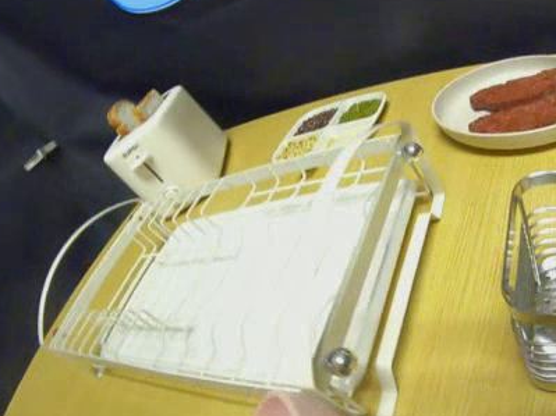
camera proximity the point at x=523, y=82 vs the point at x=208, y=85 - the point at x=523, y=82
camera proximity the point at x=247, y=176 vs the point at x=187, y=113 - the point at x=247, y=176
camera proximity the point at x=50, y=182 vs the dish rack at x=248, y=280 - the dish rack at x=248, y=280
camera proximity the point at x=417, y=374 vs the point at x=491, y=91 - the point at x=417, y=374
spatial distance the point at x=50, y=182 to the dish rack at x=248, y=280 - 914 mm
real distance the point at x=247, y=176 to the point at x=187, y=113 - 297 mm
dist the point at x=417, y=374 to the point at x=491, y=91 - 387 mm
